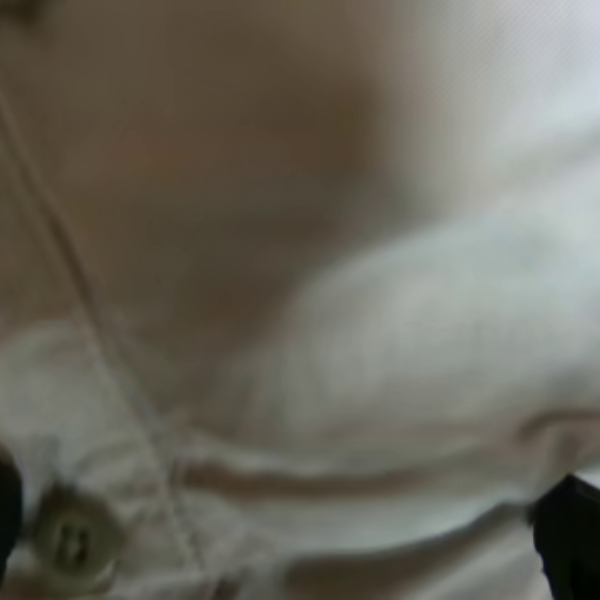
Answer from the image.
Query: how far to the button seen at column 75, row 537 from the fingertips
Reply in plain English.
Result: The gap from the gripper tips to the button seen at column 75, row 537 is around 4.0 centimeters.
